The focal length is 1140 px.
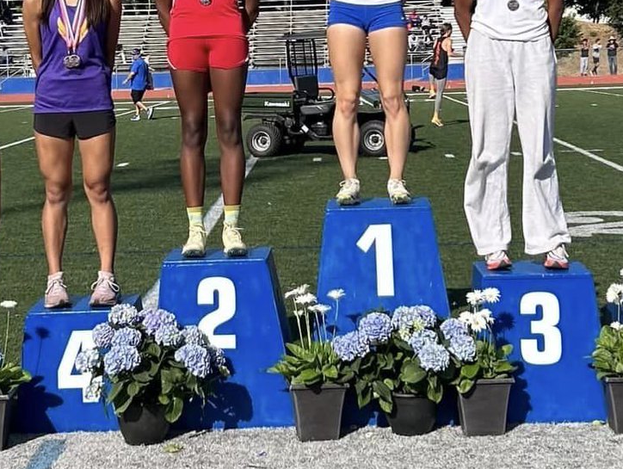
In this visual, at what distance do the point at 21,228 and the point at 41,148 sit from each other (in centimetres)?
516

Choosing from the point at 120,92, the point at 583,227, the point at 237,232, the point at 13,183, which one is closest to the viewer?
the point at 237,232

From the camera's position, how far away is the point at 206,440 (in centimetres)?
455

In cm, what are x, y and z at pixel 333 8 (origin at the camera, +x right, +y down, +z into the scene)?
(11, -112, 558)

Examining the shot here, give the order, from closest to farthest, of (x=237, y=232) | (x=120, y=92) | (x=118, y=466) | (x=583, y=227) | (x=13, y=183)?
1. (x=118, y=466)
2. (x=237, y=232)
3. (x=583, y=227)
4. (x=13, y=183)
5. (x=120, y=92)

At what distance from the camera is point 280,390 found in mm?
4719

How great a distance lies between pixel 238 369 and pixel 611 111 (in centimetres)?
2123

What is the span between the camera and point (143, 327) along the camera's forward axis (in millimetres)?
4483

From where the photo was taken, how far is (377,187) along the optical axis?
11697 millimetres

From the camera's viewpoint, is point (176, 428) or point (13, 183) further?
point (13, 183)

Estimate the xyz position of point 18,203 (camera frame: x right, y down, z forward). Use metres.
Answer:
(-2.98, -0.31, 11.50)

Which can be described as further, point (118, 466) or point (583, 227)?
point (583, 227)

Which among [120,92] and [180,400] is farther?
[120,92]

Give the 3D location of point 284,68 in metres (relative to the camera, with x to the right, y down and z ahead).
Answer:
(-1.00, -6.13, 41.82)

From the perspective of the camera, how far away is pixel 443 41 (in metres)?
21.7

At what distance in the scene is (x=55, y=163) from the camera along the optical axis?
4.92 meters

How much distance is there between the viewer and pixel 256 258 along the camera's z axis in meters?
4.83

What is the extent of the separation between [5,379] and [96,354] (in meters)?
0.40

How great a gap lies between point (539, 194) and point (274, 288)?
4.35 ft

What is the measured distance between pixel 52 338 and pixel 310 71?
618 inches

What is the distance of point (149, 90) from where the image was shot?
3927cm

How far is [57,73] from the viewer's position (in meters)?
4.80

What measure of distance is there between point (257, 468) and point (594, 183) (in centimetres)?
876
